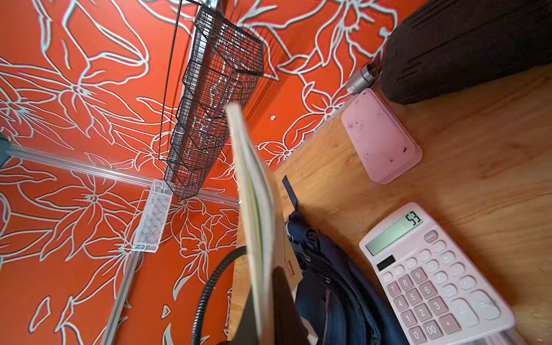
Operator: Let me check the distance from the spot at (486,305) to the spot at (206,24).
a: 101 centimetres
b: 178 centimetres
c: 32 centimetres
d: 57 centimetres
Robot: d
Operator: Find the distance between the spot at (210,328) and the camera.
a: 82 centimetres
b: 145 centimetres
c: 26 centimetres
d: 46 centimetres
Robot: a
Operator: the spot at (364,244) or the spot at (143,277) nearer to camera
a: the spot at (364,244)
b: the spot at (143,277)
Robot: a
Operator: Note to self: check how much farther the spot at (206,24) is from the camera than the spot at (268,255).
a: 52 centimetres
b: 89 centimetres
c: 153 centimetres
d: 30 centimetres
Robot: d
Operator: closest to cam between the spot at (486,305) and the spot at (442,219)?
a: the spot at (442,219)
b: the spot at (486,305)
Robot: b
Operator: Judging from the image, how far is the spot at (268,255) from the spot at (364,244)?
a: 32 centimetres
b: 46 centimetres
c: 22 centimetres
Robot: a
